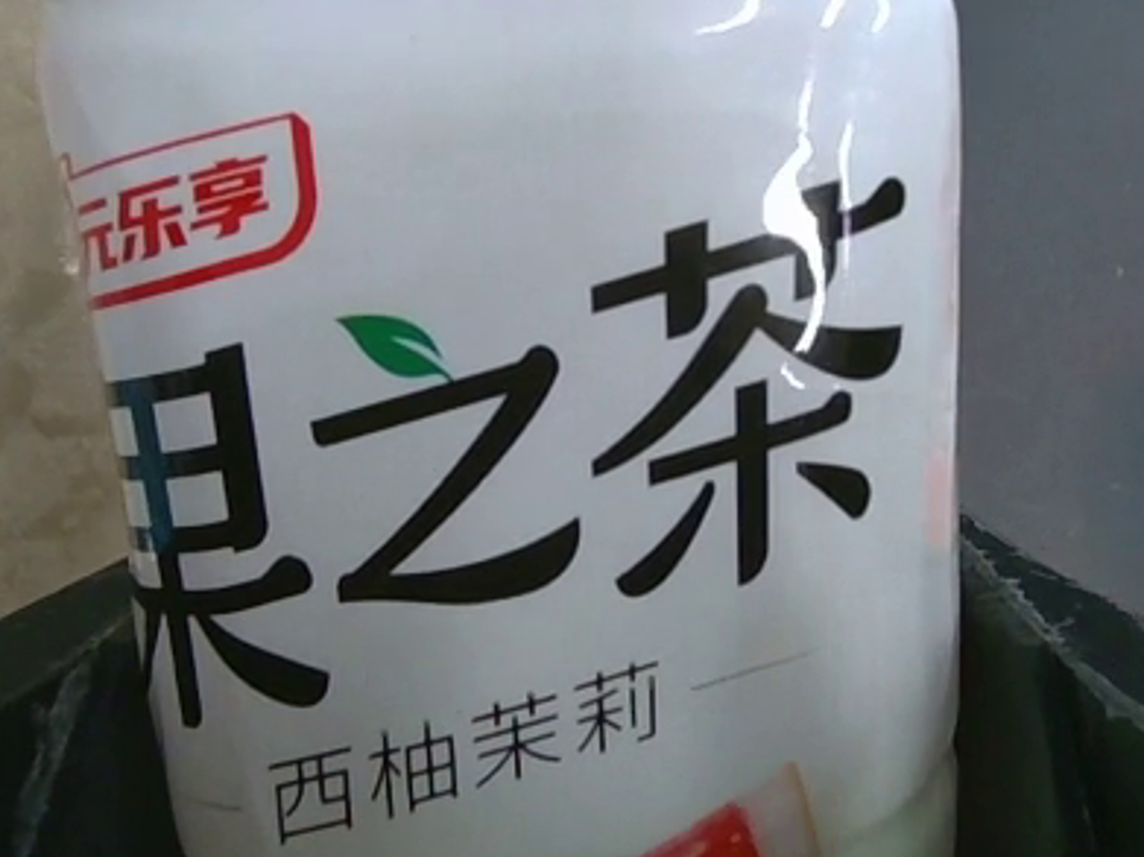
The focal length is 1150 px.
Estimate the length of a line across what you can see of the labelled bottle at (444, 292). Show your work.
Real span ≈ 6.0 cm
Edge pixels: (89, 292), (955, 292)
Span in the image = 955 - 89 = 866 px
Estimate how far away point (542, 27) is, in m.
0.071
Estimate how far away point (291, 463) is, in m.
0.075
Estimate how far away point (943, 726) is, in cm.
9.4
